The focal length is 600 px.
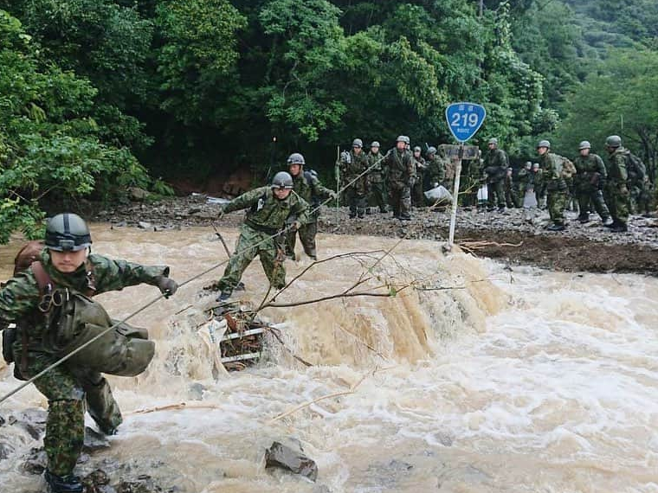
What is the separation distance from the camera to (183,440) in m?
4.51

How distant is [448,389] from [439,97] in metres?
15.1

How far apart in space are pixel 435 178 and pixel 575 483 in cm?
1472

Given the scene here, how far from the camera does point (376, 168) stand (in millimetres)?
15574

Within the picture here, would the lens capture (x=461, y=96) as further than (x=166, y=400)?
Yes

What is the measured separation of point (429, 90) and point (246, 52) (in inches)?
299

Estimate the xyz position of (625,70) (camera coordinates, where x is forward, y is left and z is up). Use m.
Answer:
(23.38, -11.46, 6.81)

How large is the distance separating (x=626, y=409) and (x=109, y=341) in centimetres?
450

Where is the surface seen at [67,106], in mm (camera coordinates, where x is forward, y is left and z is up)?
(14457, 6405, 3431)

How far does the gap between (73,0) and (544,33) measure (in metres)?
28.9

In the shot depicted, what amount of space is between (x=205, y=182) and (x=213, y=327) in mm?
20406

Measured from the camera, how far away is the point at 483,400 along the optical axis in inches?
220

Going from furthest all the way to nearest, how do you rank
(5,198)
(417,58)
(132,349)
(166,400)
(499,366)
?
(417,58) → (5,198) → (499,366) → (166,400) → (132,349)

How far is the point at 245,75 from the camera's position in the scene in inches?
902

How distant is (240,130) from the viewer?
2440 centimetres

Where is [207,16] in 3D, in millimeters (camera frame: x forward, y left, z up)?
(19003, 3899, 7363)

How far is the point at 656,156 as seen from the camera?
79.5ft

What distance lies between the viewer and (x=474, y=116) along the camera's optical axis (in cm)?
919

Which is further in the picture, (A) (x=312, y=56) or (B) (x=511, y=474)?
(A) (x=312, y=56)

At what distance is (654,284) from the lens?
9060 mm

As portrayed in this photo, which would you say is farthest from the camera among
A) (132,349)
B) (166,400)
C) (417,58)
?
(417,58)

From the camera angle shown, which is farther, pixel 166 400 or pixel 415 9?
pixel 415 9

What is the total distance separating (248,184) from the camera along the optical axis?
2469 centimetres
